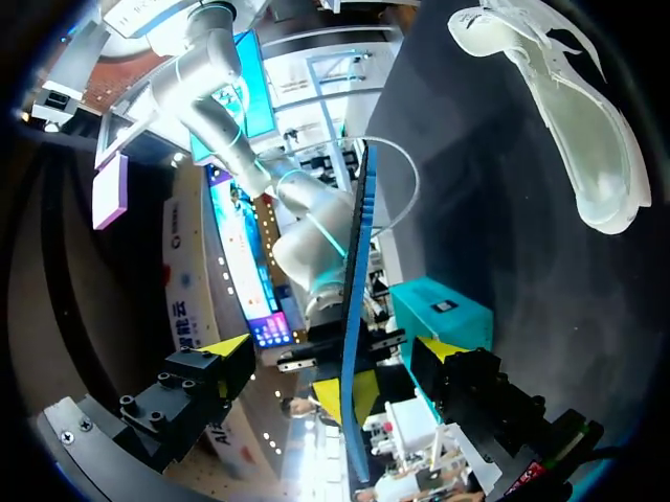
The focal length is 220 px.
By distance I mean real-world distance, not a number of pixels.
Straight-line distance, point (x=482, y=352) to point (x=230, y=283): 733 cm.
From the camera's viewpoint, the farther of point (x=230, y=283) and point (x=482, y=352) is point (x=230, y=283).
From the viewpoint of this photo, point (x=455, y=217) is 44 cm away.
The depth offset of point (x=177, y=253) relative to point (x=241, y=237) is -148 cm.
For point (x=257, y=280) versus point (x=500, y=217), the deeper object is point (x=257, y=280).
